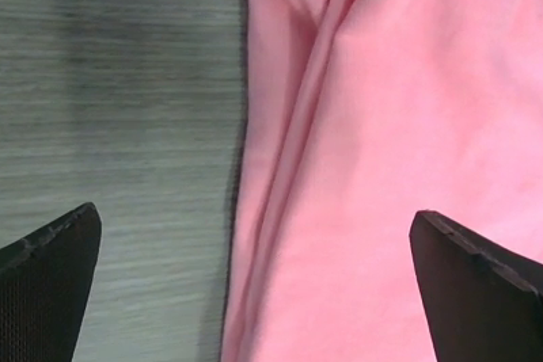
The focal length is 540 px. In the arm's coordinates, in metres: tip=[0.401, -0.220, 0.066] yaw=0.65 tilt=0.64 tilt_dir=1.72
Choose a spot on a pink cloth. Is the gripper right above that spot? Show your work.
Pink cloth: at (440, 69)
Where the gripper would land: (212, 159)
Error right in the image ≈ 0.073 m
Error up in the image ≈ 0.035 m
Image right, in the arm's axes = (cos(yaw), sin(yaw)) = (cos(0.65), sin(0.65)) = (0.796, 0.605)
Image up, in the arm's axes = (-sin(yaw), cos(yaw)) = (-0.605, 0.796)
Move = error right · image right + error up · image up = 0.073 · (0.796, 0.605) + 0.035 · (-0.605, 0.796) = (0.037, 0.072) m
Target = tip + move = (0.401, -0.220) + (0.037, 0.072) = (0.438, -0.148) m
Distance to move = √(0.037² + 0.072²) = 0.081 m
Lined up (within 0.02 m)? 0.081 ≥ 0.02, so no
